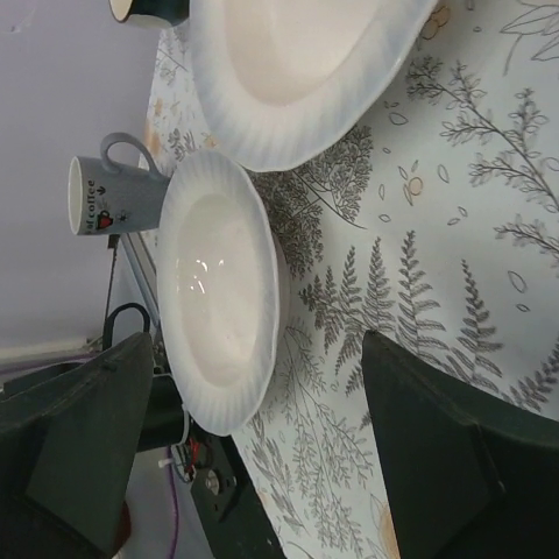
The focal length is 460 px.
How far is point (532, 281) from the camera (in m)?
0.153
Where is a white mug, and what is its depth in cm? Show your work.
Location: (104, 192)
Edge pixels: (118, 133), (118, 234)
Size in pixels = 234 - 133 = 101 px
True size ≈ 8.7 cm
Depth = focal length * true size / size in pixels = 460 * 8.7 / 101 = 39.6 cm
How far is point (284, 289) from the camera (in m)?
0.273
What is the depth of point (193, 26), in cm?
28.1
